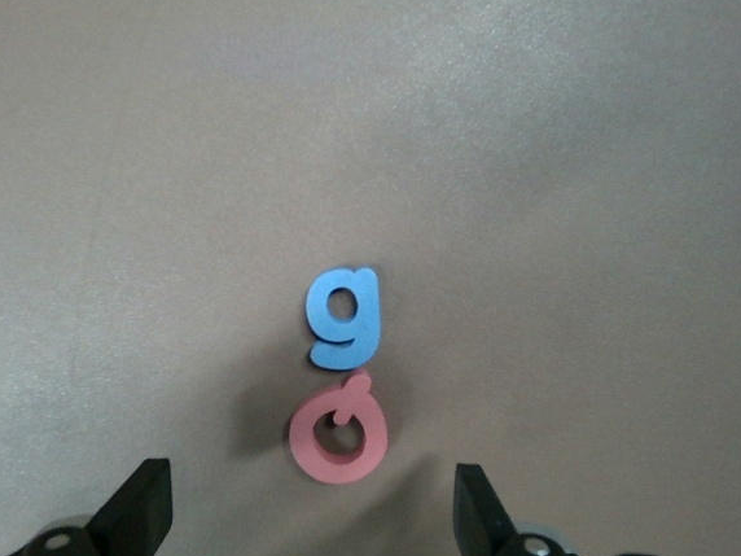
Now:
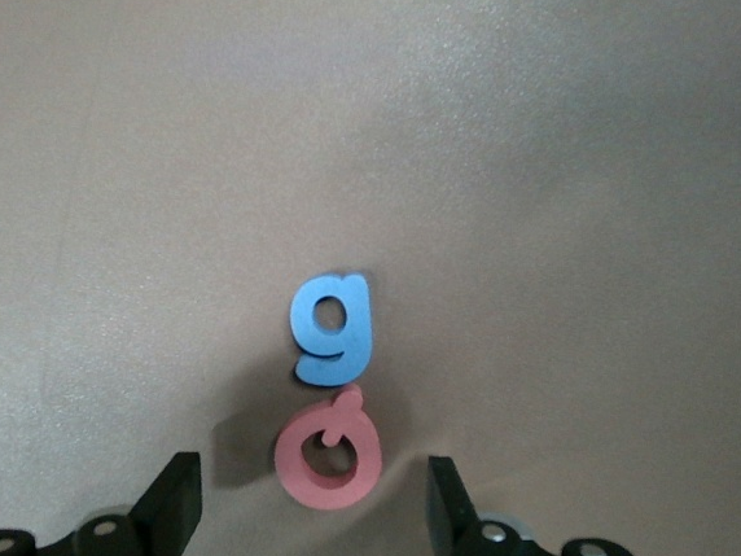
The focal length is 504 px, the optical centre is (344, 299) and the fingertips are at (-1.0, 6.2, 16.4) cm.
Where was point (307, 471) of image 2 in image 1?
[318, 448]
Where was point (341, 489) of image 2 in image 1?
[350, 465]
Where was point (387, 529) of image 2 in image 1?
[394, 502]
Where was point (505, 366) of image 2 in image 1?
[500, 353]
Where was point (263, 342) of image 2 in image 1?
[279, 330]
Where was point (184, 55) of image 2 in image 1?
[211, 64]
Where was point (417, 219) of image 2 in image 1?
[422, 219]
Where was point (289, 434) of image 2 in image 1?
[303, 414]
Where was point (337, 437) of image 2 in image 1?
[347, 417]
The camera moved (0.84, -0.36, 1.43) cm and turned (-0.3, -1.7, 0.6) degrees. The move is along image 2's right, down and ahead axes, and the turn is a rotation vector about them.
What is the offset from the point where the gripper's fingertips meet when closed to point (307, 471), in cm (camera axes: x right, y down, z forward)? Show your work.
In image 1: (318, 448)
Lens distortion: small
Without the rotation = (318, 448) rotated by (0.3, 1.7, -0.6) degrees = (335, 445)
Shift in x = 335 - 307 = 28 px
Pixels from centre = 335 - 344 = -9 px
Depth = (focal length · move right - pixels from centre · move ahead) / shift = (504 · 0.84 - (-9) · 1.43) / 28 = (423.36 - (-12.87)) / 28 = 436.23 / 28 = 15.6 cm
Right of the camera = (x - centre x) · depth / focal length = (307 - 344) · 15.6 / 504 = -1.1 cm
Down from the camera = (y - centre y) · depth / focal length = (471 - 299) · 15.6 / 504 = 5.3 cm
Offset = (right, down, depth) - fingertips = (-1.1, 5.3, 15.6) - (-1.0, 6.2, 16.4) = (-0.1, -0.9, -0.8) cm
If I closed now, would that point be between the fingertips? yes
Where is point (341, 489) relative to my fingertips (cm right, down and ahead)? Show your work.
In image 1: (350, 465)
Lens distortion: small
Without the rotation = (350, 465) rotated by (0.3, 1.7, -0.6) degrees = (367, 462)
Shift in y = 462 - 489 = -27 px
Pixels from centre = 462 - 299 = 163 px
Depth = (focal length · move down - pixels from centre · move ahead) / shift = (504 · (-0.36) - 163 · 1.43) / (-27) = (-181.44 - 233.09) / (-27) = -414.53 / (-27) = 15.4 cm
Right of the camera = (x - centre x) · depth / focal length = (341 - 344) · 15.4 / 504 = -0.1 cm
Down from the camera = (y - centre y) · depth / focal length = (489 - 299) · 15.4 / 504 = 5.8 cm
Offset = (right, down, depth) - fingertips = (-0.1, 5.8, 15.4) - (-1.0, 6.2, 16.4) = (0.9, -0.4, -1.0) cm
If I closed now, would that point be between the fingertips? yes
